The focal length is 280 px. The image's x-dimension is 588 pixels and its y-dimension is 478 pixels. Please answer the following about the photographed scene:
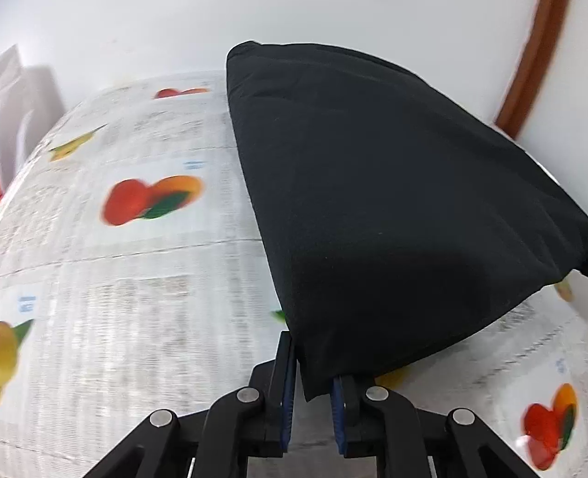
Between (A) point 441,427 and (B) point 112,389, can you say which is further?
(B) point 112,389

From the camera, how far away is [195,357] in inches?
4.92

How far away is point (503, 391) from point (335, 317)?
0.440ft

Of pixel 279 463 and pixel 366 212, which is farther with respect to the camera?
pixel 366 212

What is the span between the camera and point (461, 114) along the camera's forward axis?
0.223 meters

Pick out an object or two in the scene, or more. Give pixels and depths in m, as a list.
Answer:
- white fruit-print cloth [129, 279]: 0.150 m
- large black garment [387, 205]: 0.139 m

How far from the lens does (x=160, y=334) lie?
0.131m

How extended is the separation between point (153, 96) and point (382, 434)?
0.454 metres

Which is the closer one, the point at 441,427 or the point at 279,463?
the point at 441,427

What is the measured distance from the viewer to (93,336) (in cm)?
12.3

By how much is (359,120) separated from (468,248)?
11.5cm

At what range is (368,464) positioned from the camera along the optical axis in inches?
3.68

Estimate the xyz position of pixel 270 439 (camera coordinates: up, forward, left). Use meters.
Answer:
(-0.051, 0.059, 0.007)

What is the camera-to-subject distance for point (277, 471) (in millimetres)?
90

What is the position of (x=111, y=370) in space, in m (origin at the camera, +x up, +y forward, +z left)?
(-0.065, 0.113, 0.096)

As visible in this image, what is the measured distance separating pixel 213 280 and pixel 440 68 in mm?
612

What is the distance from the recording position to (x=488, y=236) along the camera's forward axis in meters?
0.142

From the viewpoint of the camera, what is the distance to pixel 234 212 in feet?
0.623
